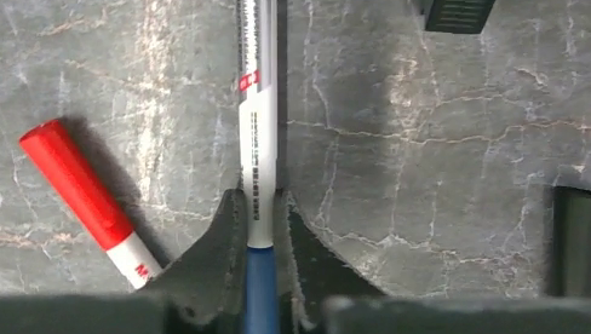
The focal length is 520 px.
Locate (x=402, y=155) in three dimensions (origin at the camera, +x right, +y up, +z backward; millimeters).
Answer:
(30, 3, -148)

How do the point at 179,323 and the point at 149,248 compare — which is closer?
the point at 179,323

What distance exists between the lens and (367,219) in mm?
154

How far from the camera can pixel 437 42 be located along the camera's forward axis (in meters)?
0.138

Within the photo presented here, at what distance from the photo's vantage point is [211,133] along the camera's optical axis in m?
0.149

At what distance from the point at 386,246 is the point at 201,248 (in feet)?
0.239

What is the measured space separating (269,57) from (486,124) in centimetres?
6.1

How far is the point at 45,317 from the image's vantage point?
0.033 meters

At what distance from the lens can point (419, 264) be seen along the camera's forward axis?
0.158m

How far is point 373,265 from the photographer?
6.25 inches

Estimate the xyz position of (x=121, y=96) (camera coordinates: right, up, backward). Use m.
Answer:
(-0.050, 0.020, -0.147)

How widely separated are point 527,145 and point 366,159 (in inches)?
1.71

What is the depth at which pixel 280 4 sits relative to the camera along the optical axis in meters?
0.137

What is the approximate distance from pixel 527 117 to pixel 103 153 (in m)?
0.120

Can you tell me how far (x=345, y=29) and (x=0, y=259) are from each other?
0.131m

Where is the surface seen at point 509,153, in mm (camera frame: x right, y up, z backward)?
(58, 4, -146)

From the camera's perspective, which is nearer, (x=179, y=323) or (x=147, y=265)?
(x=179, y=323)

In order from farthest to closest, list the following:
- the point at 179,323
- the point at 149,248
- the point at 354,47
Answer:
the point at 149,248 → the point at 354,47 → the point at 179,323

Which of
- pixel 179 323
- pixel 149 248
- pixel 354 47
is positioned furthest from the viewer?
pixel 149 248

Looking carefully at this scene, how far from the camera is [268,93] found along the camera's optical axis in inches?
5.35

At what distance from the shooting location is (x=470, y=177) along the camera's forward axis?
149 mm

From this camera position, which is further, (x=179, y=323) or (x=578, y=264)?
(x=578, y=264)

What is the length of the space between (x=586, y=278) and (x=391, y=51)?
8.1cm
